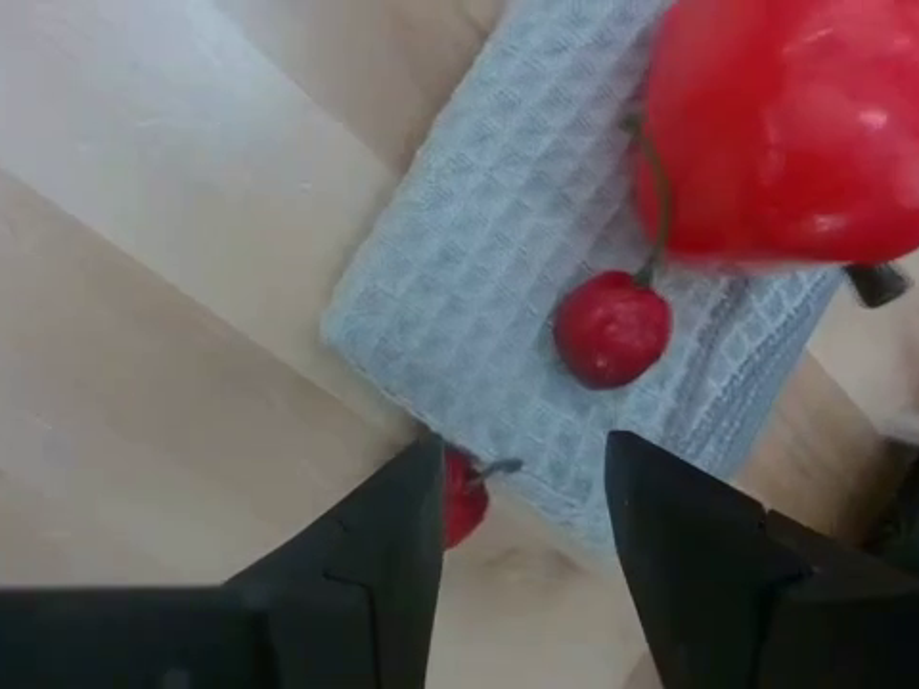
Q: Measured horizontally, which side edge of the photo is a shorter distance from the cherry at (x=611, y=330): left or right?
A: Right.
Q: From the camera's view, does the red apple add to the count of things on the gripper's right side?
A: Yes.
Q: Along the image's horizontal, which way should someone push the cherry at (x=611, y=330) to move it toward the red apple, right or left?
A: Right.
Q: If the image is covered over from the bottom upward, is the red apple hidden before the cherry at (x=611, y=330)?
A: No.
